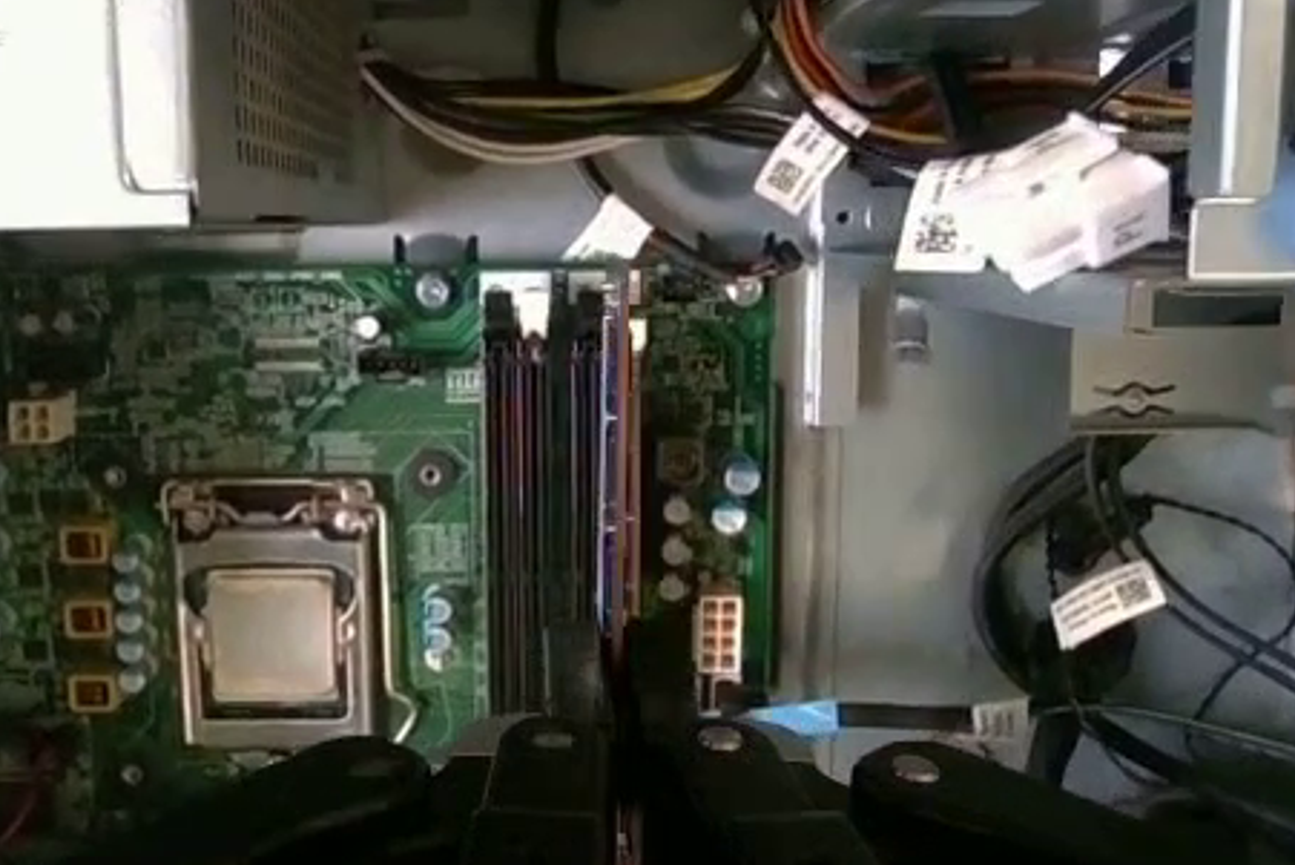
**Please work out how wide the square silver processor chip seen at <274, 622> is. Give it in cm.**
3

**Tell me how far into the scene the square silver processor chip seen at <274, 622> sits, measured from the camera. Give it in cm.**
27

